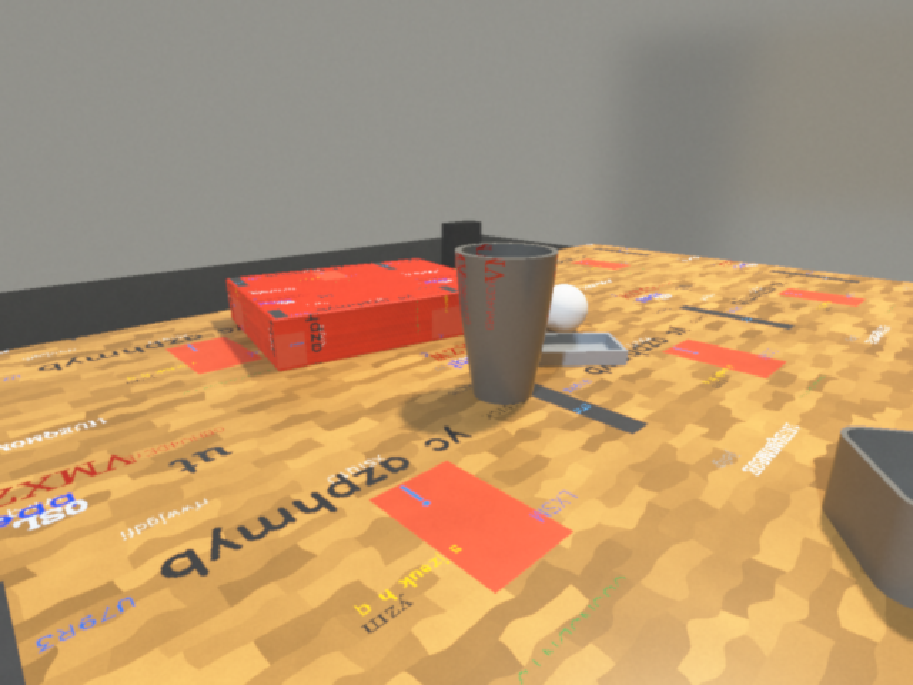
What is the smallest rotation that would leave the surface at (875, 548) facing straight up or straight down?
roughly 90°
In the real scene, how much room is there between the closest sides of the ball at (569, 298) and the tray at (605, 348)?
roughly 0.02 meters
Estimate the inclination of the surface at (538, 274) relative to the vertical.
roughly 4°
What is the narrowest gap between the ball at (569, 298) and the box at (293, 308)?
roughly 0.03 meters
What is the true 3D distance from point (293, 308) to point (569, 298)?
roughly 0.21 meters
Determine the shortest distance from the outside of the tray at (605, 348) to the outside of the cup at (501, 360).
roughly 0.03 meters
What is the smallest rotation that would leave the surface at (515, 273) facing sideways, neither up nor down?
roughly 3°
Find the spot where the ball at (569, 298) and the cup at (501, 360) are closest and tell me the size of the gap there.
roughly 0.10 meters
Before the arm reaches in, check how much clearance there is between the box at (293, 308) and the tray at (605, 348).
roughly 0.05 meters
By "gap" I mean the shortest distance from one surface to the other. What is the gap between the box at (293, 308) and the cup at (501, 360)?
roughly 0.08 meters
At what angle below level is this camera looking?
roughly 19°
